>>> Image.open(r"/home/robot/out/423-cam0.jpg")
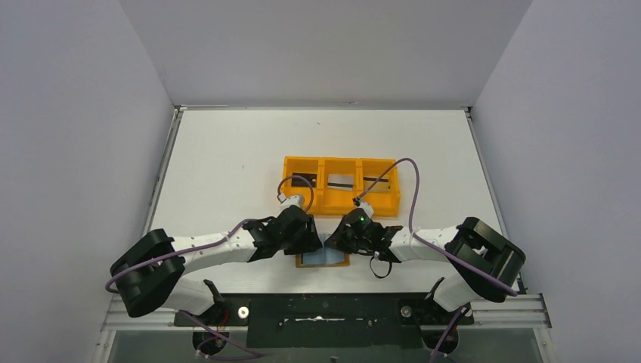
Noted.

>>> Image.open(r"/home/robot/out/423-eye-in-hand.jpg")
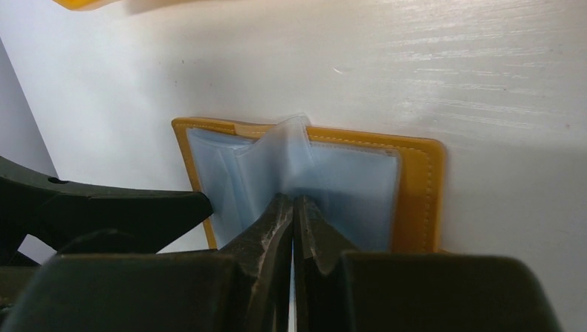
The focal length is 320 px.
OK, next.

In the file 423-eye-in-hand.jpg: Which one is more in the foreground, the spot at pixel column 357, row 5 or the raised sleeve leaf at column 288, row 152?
spot at pixel column 357, row 5

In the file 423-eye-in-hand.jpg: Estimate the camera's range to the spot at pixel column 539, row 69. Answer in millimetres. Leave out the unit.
80

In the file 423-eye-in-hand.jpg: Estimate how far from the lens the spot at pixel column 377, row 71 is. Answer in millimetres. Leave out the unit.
110

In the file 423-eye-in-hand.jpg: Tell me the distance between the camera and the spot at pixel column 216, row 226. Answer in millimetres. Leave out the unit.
207

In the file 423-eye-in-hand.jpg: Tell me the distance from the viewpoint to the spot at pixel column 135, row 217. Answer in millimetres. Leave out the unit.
179

